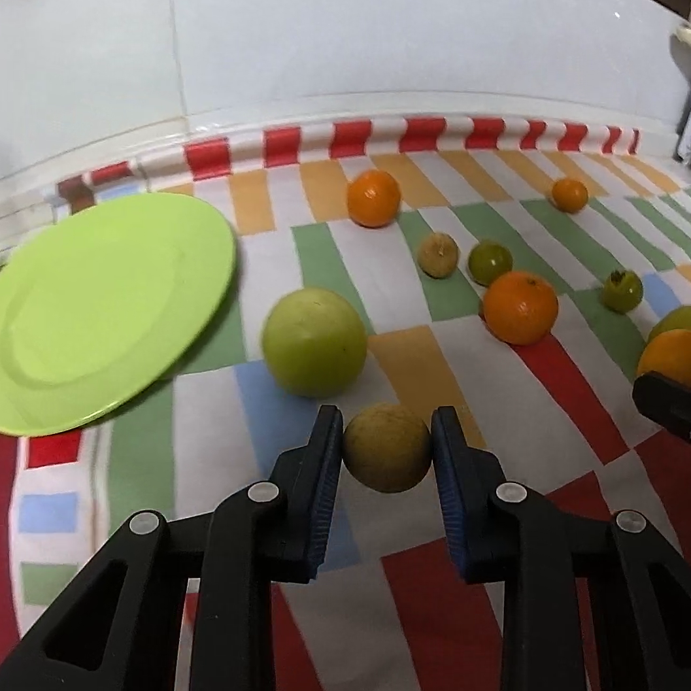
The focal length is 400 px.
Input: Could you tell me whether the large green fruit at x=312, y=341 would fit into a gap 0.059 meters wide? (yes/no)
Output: Yes.
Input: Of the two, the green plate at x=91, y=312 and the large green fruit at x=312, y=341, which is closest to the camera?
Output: The large green fruit.
